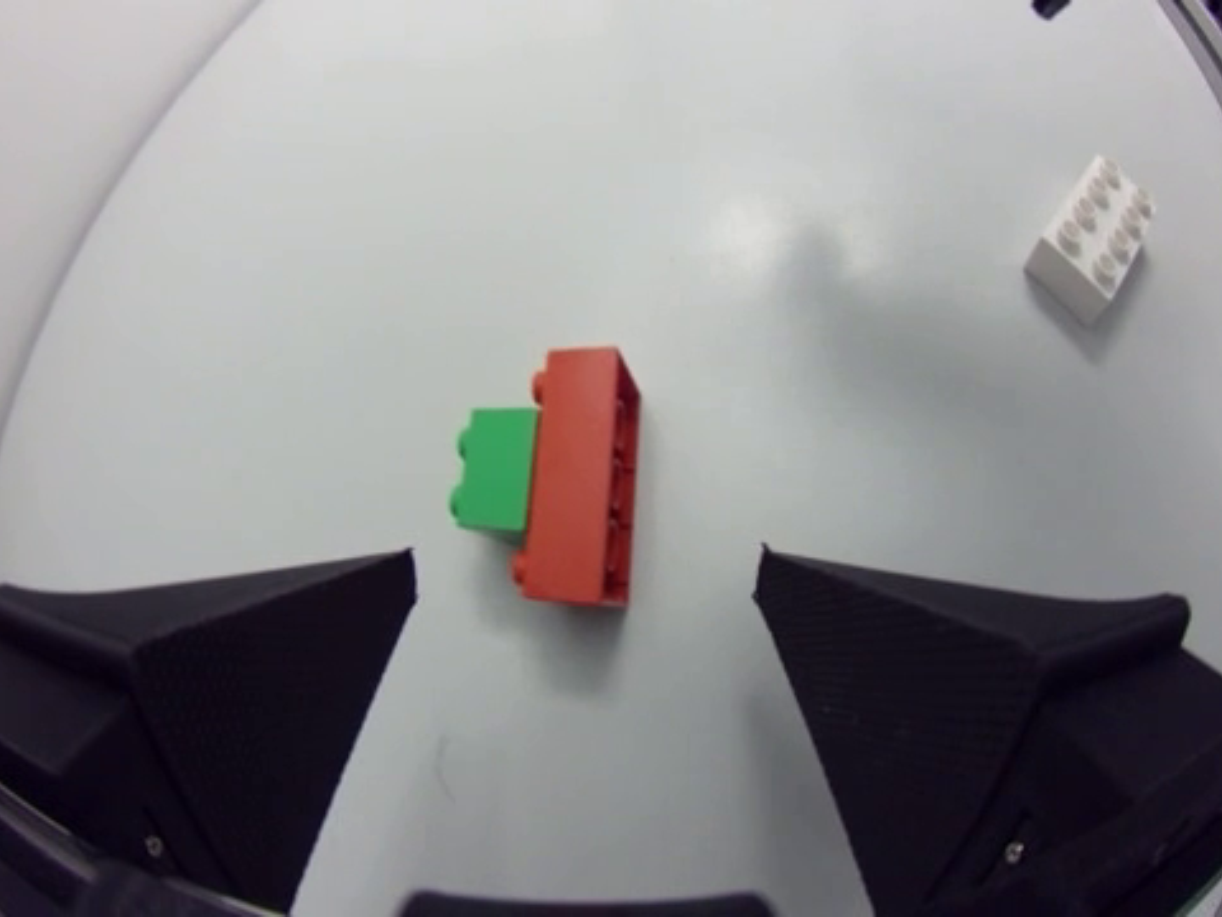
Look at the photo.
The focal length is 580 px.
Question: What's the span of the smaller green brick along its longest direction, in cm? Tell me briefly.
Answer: About 3.1 cm, I think.

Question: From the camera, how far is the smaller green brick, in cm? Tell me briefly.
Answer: Close to 14.6 cm.

